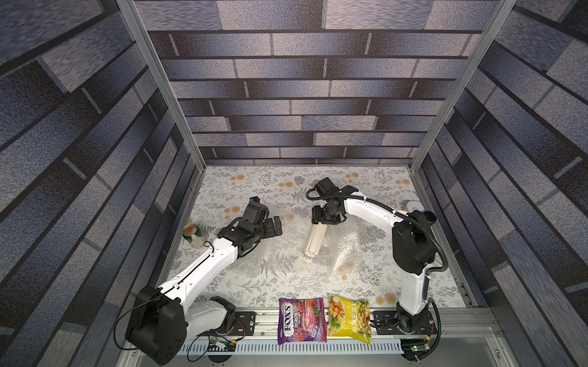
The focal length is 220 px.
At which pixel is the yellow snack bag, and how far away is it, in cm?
(346, 316), 73.2 cm
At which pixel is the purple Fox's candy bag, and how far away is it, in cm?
(300, 320), 73.7 cm
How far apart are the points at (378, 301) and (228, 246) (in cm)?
59.3
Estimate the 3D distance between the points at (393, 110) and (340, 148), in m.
0.309
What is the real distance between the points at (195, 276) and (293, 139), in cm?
83.0
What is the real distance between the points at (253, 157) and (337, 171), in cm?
47.6
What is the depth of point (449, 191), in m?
0.993
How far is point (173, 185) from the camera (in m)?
1.001
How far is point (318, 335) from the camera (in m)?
0.715
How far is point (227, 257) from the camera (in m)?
0.538
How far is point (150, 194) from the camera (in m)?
0.843
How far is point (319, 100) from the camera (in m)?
0.983
